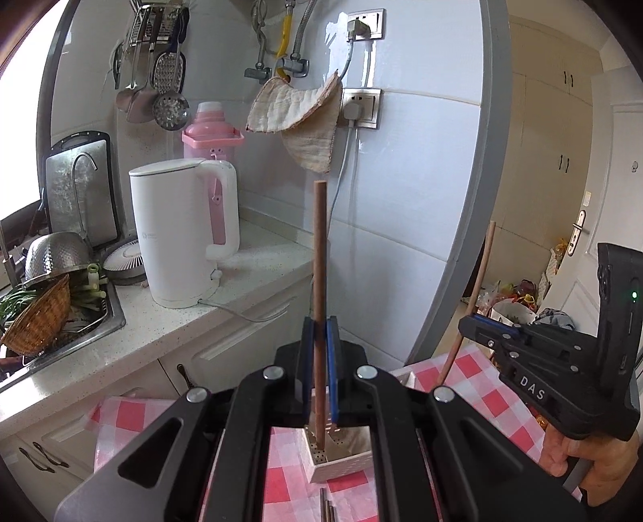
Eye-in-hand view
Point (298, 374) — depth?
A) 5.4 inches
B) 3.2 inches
B
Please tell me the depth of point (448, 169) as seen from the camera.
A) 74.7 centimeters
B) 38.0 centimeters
B
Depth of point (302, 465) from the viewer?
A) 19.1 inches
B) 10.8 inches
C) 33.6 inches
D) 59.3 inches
B
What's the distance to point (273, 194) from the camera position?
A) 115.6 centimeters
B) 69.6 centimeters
B
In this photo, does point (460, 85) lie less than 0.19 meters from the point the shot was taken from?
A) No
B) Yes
A
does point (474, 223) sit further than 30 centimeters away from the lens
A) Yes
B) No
A
